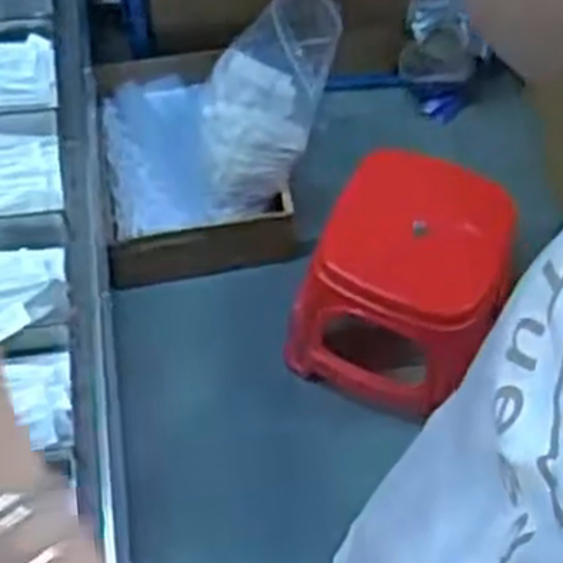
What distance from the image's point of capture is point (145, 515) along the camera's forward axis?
4.506 ft

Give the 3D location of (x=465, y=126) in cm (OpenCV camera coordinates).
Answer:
(30.5, -25.7, 167.1)

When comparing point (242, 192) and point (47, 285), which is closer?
point (47, 285)

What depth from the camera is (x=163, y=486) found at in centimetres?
139.7

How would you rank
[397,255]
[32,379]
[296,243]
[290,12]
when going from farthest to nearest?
[296,243]
[290,12]
[397,255]
[32,379]

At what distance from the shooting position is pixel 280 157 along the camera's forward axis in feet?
4.840

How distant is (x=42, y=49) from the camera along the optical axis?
1.345m

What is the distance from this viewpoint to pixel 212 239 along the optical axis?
157.9cm

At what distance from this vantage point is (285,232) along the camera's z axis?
162.6 cm

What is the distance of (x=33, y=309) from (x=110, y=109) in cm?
54.4

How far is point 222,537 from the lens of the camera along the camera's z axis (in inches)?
54.73

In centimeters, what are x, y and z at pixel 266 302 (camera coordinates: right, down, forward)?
(-2.3, 3.3, 157.3)

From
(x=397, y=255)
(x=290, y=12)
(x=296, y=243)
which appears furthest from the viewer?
(x=296, y=243)

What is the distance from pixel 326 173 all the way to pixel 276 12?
0.314m

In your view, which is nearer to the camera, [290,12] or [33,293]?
[33,293]

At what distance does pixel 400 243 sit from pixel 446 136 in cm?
41.6

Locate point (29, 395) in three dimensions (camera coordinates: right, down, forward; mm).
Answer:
(-278, 126, 1115)

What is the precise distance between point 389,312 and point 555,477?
966 millimetres

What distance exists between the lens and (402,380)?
4.732ft

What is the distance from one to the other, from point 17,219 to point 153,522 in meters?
0.450

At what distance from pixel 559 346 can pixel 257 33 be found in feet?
3.903

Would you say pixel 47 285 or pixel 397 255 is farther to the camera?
pixel 397 255

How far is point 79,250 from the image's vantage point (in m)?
1.331
